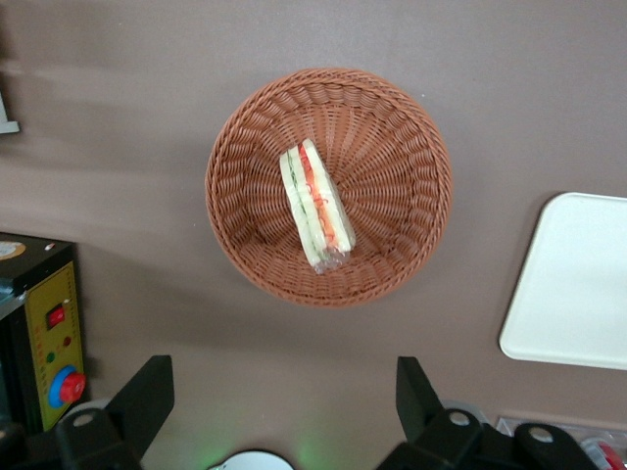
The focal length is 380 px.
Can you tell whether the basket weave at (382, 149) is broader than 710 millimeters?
no

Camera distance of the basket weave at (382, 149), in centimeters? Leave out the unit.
46.8

